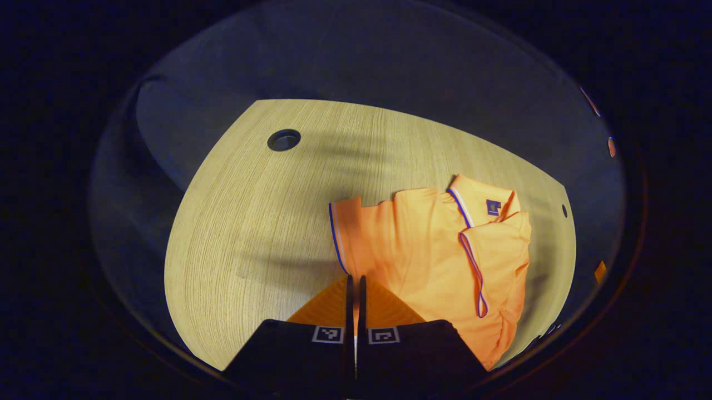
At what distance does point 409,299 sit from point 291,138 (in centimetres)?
33.8

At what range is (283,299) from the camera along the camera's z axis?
17.9 centimetres

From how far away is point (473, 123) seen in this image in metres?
0.287

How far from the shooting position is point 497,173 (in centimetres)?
29.2

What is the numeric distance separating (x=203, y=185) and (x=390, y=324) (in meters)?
0.355

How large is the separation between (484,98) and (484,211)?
0.809 ft

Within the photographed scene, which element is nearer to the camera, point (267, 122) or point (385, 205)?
point (385, 205)

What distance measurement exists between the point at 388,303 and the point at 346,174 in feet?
0.682

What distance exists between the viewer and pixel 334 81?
10.78 inches

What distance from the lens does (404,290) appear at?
186mm

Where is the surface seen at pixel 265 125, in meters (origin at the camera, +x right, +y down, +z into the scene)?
(-0.187, -0.187, 0.299)

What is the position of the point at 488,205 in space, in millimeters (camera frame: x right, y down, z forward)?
(229, 2, 248)

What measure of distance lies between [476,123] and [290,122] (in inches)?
15.46

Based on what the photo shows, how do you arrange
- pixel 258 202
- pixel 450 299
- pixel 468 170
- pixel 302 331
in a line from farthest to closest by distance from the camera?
1. pixel 468 170
2. pixel 258 202
3. pixel 450 299
4. pixel 302 331

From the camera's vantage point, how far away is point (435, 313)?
172 mm

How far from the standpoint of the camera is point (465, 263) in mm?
203

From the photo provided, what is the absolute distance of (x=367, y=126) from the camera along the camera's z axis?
1.018ft

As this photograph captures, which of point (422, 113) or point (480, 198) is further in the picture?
point (422, 113)

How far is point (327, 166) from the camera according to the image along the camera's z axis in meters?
0.264

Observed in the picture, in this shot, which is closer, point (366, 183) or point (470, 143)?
point (366, 183)

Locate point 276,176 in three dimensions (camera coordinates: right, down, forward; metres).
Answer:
(-0.122, -0.049, 0.251)

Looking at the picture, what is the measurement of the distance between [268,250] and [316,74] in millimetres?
366

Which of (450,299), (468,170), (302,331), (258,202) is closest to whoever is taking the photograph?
(302,331)
